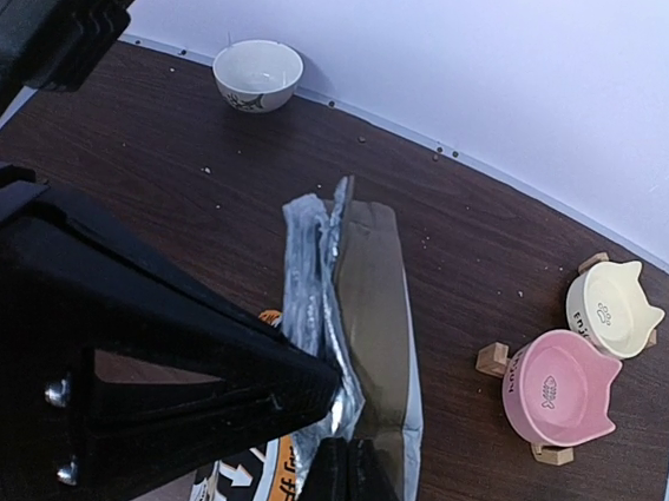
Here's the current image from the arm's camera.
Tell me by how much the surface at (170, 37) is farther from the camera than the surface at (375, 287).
roughly 464mm
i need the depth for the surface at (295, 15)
roughly 474mm
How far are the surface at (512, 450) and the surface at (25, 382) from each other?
roughly 447mm
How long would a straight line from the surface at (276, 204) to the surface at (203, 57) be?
roughly 316mm
